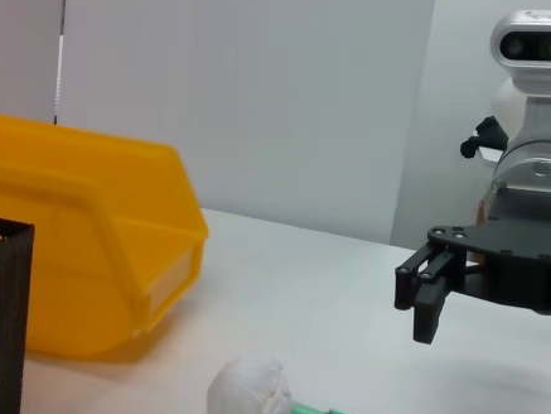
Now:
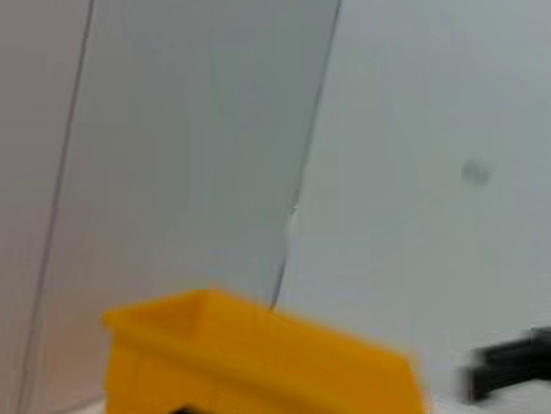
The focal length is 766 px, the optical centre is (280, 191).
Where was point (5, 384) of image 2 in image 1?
out of view
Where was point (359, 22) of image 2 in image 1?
out of view
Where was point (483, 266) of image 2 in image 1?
[260, 71]
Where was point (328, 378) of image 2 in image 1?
[94, 178]
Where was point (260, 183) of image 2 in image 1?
[12, 1]
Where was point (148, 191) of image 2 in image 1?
out of view
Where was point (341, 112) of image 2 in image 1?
out of view
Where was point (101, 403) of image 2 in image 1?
out of view
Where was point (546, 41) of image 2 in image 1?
out of view
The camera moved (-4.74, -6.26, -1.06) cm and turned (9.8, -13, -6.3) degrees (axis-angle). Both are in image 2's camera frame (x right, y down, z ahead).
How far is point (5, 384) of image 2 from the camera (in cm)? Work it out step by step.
Same point in image 1: out of view, so can't triangulate
Estimated depth ≈ 56.0 cm
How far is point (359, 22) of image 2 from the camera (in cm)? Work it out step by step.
Same point in image 1: out of view, so can't triangulate
Estimated depth ≈ 90.9 cm
